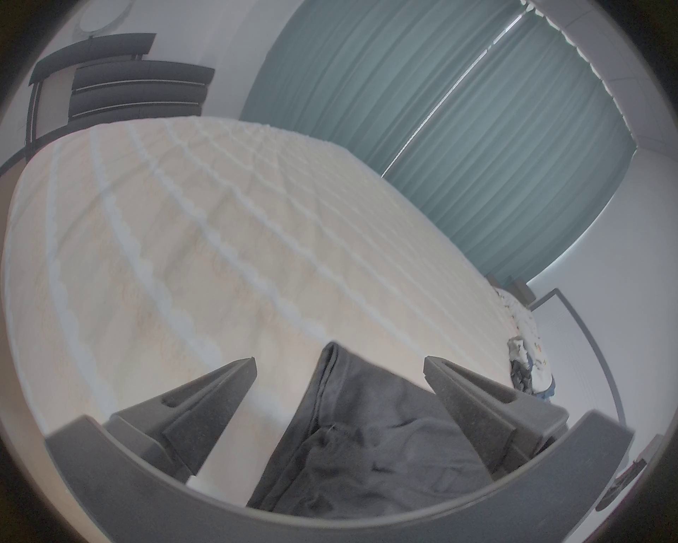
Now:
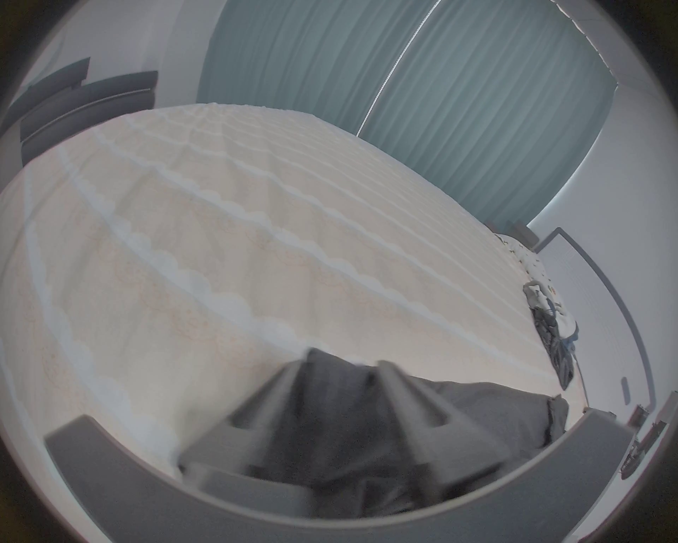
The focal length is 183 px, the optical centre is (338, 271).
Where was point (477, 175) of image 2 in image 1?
[487, 229]
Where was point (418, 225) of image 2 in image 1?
[418, 273]
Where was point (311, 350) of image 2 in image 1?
[334, 344]
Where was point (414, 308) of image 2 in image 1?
[399, 334]
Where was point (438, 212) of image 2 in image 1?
[439, 262]
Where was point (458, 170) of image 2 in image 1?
[469, 222]
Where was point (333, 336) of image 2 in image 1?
[346, 338]
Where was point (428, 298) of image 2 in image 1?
[411, 330]
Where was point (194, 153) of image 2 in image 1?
[259, 182]
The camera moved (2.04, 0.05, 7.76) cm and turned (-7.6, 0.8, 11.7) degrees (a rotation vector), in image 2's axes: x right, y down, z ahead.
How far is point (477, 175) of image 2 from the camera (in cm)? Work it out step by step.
Match in image 1: (487, 229)
Lens distortion: too large to triangulate
Depth by eye ≈ 112.4 cm
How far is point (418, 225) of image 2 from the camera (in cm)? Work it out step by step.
Match in image 1: (418, 273)
Lens distortion: small
With the camera's turn undone = (418, 273) rotated by (7.6, -0.8, -11.7) degrees = (412, 233)
Shift in y = 233 − 225 = 8 px, too small to triangulate
Depth by eye ≈ 31.7 cm
